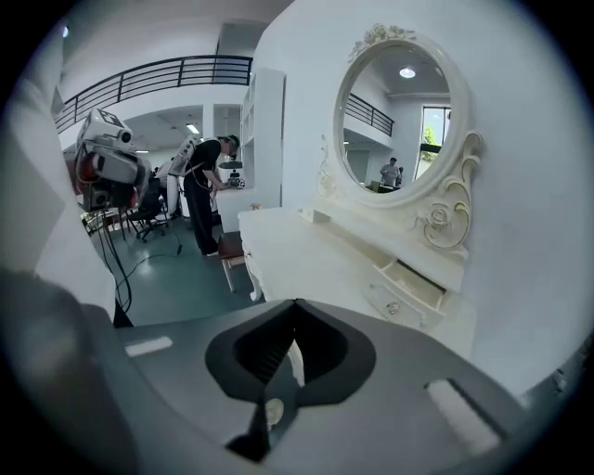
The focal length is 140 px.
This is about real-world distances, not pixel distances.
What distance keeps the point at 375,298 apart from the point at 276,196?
1.286 meters

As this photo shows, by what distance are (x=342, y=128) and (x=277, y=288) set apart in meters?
0.718

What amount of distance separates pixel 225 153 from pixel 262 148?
0.531m

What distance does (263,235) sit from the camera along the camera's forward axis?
0.556 metres

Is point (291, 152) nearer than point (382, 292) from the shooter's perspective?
No

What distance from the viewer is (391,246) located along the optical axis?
34.0 centimetres

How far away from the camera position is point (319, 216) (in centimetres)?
66.5

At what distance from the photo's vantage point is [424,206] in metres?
0.312

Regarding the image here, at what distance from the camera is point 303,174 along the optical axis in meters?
0.911

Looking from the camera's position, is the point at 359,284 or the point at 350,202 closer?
the point at 359,284

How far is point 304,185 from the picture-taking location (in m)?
0.916

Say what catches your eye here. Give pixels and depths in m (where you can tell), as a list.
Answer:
- person (207,195): 1.311 m
- oval mirror (399,121)

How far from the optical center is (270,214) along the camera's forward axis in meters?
0.757

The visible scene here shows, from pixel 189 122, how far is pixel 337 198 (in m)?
4.826

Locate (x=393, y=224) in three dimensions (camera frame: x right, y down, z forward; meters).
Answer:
(0.324, -0.037, 0.417)

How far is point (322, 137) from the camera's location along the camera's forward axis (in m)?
0.612

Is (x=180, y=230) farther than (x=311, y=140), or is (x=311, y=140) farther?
(x=180, y=230)

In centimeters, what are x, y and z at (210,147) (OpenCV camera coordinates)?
(-85.9, -87.5, 112.3)
